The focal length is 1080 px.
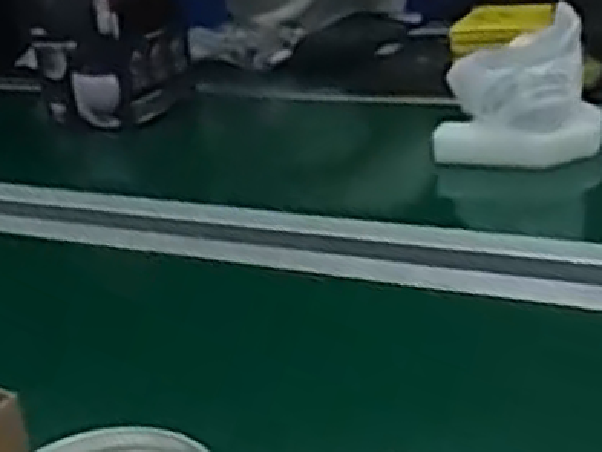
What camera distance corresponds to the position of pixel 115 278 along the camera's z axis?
55.35 inches

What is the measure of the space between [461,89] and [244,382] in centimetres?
47.8

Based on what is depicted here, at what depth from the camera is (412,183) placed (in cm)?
177.4

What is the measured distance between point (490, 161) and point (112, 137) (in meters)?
0.582

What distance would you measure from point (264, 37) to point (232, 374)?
65.2 centimetres

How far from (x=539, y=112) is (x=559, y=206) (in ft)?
0.398

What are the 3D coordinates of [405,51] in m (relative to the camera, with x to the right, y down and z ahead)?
(0.147, -0.251, 1.572)

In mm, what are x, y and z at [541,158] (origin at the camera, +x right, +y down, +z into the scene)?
(260, -73, 1204)

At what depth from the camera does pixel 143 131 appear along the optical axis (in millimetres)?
1554

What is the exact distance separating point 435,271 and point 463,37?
0.525 m

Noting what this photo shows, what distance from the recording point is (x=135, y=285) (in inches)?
56.40

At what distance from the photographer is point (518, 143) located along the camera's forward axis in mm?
1199

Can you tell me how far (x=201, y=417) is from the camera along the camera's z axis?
1.454 metres

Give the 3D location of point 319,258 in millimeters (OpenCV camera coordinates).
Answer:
(16, 31, 1043)

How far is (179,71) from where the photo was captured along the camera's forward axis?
1573 millimetres

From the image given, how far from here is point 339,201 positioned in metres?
1.888

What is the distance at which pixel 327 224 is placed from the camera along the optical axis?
1.123m

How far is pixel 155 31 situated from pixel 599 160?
63.9 cm
